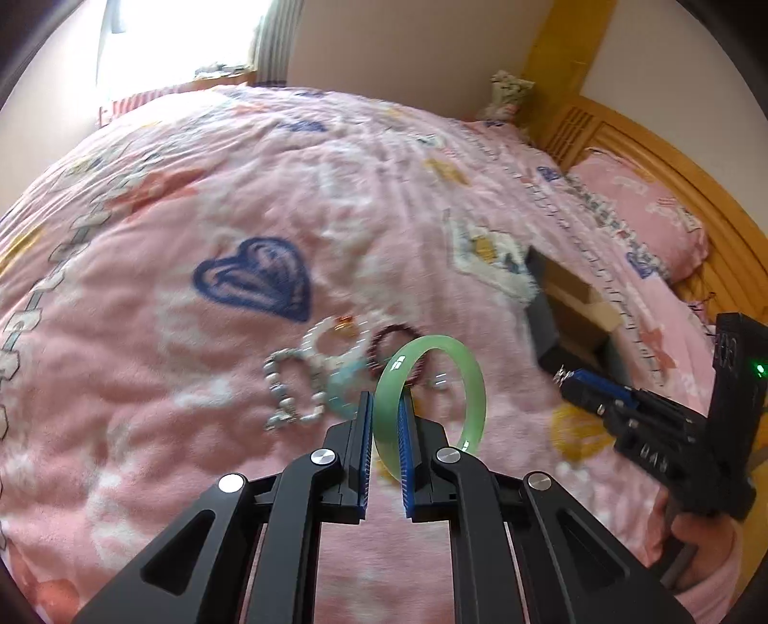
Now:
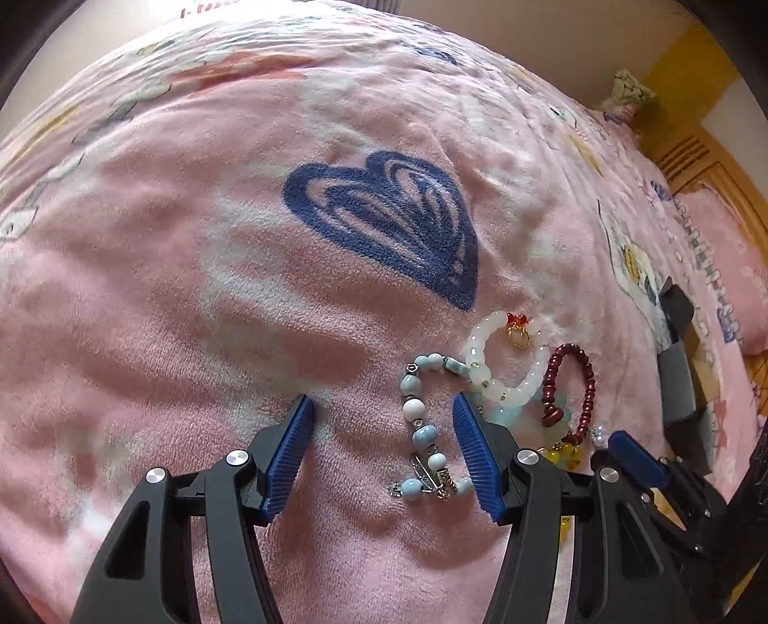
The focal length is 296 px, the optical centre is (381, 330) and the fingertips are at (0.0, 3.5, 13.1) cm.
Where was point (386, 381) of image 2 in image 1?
[256, 368]
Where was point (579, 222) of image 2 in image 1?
[407, 237]
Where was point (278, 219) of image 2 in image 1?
[191, 297]
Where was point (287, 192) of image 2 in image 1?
[194, 281]
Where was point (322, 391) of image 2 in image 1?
[223, 379]
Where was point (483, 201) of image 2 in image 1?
[320, 250]
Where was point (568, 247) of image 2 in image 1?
[391, 259]
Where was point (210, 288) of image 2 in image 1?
[162, 340]
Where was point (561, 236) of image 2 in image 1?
[386, 253]
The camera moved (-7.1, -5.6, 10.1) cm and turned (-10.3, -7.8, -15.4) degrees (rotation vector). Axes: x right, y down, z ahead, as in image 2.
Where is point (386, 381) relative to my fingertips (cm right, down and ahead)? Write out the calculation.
Same point in image 1: (256, 368)
Lens distortion: small
With the camera's turn undone = (256, 368) rotated by (10.3, 7.8, 15.4) degrees = (302, 287)
Disparity in y = 287 − 381 = -94 px
Pixels from centre = 287 − 330 = -43 px
Depth = (focal length × move down − pixels from centre × move ahead) / disparity = (296 × (-5.6) − (-43) × 10.1) / (-94) = (-1657.6 − (-434.3)) / (-94) = -1223.3 / (-94) = 13.0 cm
Right of the camera = (x − centre x) × depth / focal length = (386 − 381) × 13.0 / 296 = 0.2 cm
Down from the camera = (y − centre y) × depth / focal length = (381 − 330) × 13.0 / 296 = 2.2 cm
Offset = (right, down, depth) − fingertips = (0.2, 2.2, 13.0) − (0.0, 3.5, 13.1) = (0.2, -1.3, -0.1) cm
Is that point where the fingertips would close? maybe
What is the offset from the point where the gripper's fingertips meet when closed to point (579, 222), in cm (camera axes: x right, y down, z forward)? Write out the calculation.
Same point in image 1: (407, 237)
Lens distortion: too large to triangulate
Estimated depth ≈ 22.5 cm
Right of the camera ≈ 19.1 cm
Down from the camera ≈ -10.4 cm
Offset = (right, down, depth) − fingertips = (19.1, -10.4, 22.5) − (0.0, 3.5, 13.1) = (19.1, -13.9, 9.4) cm
Is that point where the fingertips would close? no
